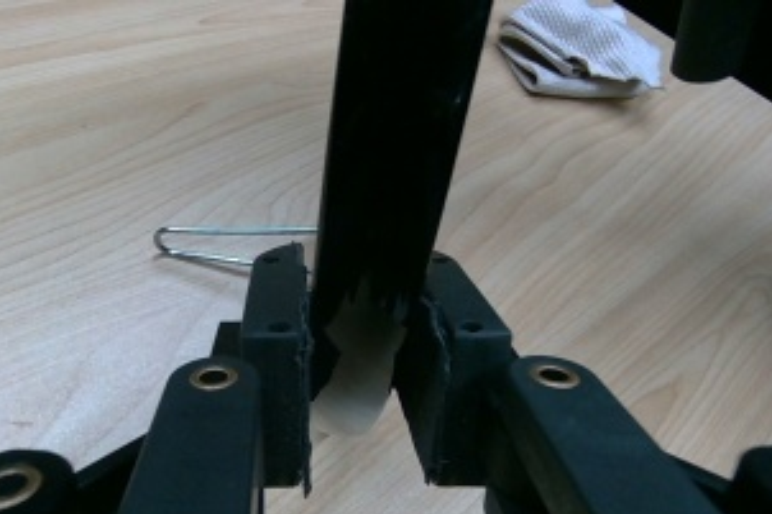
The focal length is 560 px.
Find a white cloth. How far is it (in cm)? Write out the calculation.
Location: (581, 57)
Edge pixels: (502, 48), (655, 48)
Apparent size = 655 - 502 = 153 px
True size ≈ 9.8 cm
Depth = focal length * true size / apparent size = 560 * 9.8 / 153 = 35.9 cm
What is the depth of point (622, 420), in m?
0.066
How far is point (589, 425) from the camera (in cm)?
6.5
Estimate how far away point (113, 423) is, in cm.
17.0
